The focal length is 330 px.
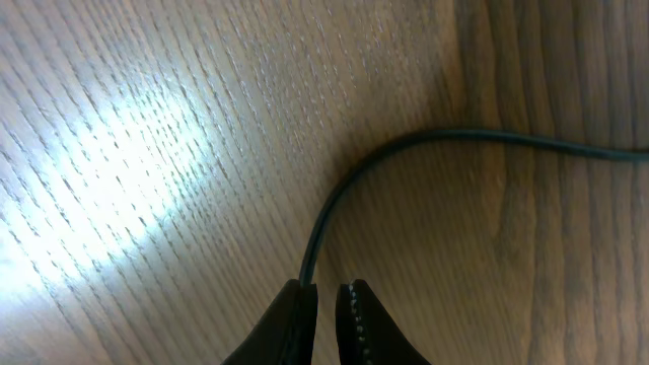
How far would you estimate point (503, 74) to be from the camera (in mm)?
124

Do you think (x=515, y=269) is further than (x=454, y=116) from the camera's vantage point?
Yes

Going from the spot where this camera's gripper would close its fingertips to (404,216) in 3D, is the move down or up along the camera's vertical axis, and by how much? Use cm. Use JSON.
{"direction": "up", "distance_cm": 2.0}

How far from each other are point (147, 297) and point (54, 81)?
89mm

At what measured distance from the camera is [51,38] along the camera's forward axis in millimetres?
107

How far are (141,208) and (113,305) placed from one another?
0.047 m

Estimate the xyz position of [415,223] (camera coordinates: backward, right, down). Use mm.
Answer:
(-139, 37, 17)

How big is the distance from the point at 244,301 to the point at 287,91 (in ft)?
0.296

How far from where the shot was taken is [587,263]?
0.153 m

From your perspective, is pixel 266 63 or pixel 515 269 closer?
pixel 266 63

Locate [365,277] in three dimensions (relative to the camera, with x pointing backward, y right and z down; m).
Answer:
(-0.144, 0.017, 0.041)

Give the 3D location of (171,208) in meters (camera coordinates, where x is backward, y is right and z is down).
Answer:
(-0.128, -0.060, 0.010)

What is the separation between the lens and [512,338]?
0.531 ft

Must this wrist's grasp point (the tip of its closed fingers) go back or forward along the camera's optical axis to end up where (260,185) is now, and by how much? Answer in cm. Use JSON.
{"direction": "forward", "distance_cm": 3.3}

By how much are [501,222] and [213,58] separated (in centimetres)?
13.3

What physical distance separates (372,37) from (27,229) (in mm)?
148

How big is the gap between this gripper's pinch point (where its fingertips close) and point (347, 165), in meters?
0.053

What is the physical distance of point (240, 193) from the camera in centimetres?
12.8

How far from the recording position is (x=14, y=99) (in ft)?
0.367

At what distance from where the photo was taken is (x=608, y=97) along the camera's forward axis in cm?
13.0

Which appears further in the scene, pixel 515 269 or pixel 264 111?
pixel 515 269

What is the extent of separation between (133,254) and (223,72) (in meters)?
0.081

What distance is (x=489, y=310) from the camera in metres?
0.155

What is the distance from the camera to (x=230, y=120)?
120 mm

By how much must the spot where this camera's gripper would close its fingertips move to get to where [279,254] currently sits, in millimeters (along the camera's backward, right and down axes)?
(-42, -19, -4)
